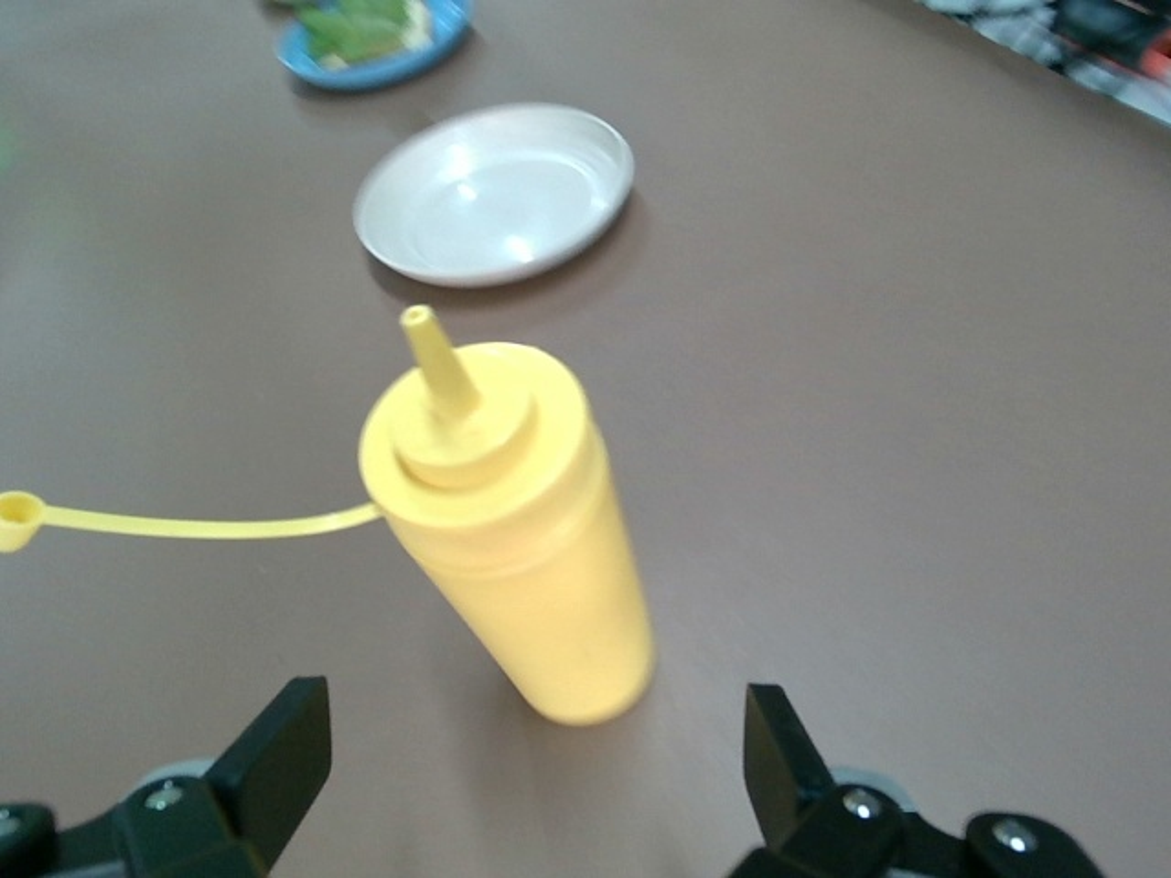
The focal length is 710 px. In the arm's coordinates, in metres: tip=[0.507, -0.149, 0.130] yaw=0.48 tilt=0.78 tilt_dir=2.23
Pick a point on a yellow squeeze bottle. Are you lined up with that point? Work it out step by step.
Yellow squeeze bottle: pixel (482, 456)
Spot straight below the gripper: (623, 807)
Error right in the image ~ -0.007 m
Error up in the image ~ 0.045 m
Image right, in the arm's axes = (cos(yaw), sin(yaw)) = (cos(0.48), sin(0.48)) = (0.887, 0.462)
Image up, in the arm's axes = (-sin(yaw), cos(yaw)) = (-0.462, 0.887)
Move = error right * image right + error up * image up = -0.007 * (0.887, 0.462) + 0.045 * (-0.462, 0.887) = (-0.027, 0.037) m
Goal = tip + move = (0.507, -0.149) + (-0.027, 0.037) = (0.480, -0.112) m
Length of the move = sqrt((-0.027)**2 + 0.037**2) = 0.046 m
Lined up (within 0.02 m)? 0.046 >= 0.02, so no
